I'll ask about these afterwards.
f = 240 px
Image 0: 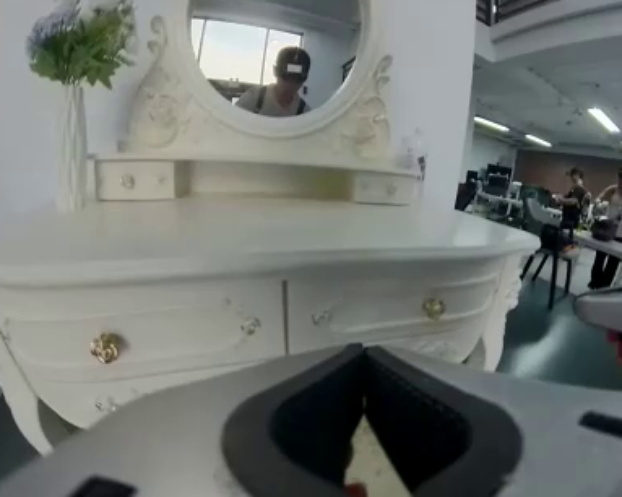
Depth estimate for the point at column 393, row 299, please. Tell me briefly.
Close to 11.6 inches.
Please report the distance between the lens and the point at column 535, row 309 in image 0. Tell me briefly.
Depth: 49.6 inches.
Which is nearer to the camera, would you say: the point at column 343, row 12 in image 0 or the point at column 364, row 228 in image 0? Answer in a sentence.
The point at column 364, row 228 in image 0 is in front.
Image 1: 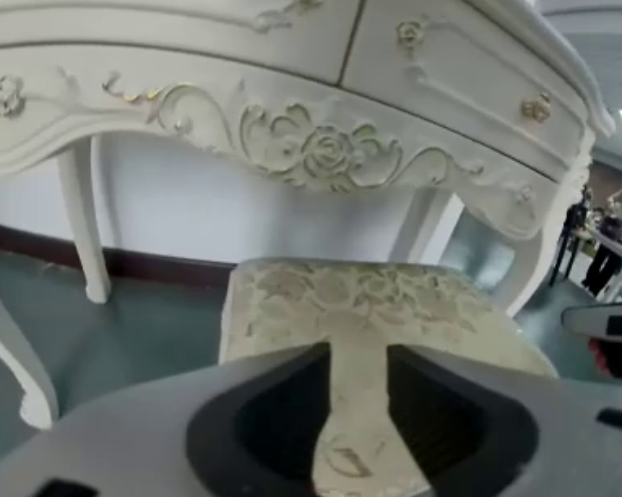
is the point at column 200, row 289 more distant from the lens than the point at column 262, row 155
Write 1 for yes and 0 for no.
1
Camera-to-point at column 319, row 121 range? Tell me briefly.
Close to 6.3 inches.
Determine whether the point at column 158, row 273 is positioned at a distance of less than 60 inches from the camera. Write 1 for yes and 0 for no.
1
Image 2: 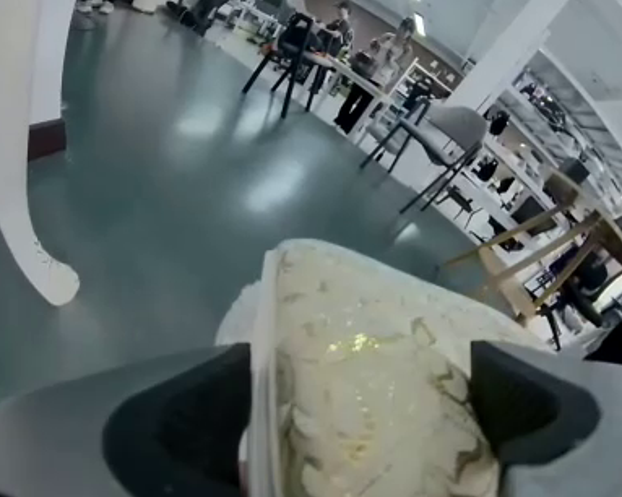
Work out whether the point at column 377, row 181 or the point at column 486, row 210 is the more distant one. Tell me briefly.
Farther: the point at column 486, row 210
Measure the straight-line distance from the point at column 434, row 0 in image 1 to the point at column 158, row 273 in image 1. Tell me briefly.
Estimated: 34.9 inches.
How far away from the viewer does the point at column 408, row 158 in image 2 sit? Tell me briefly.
About 66.1 inches from the camera.
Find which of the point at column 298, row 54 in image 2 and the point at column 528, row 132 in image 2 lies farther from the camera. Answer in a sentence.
The point at column 528, row 132 in image 2, it's more distant.
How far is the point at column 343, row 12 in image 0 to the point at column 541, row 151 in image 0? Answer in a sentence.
My estimate is 227.7 inches.
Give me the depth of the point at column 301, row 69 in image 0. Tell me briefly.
Close to 20.6 inches.
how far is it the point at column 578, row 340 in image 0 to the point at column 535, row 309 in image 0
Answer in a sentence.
It's about 15.3 inches.
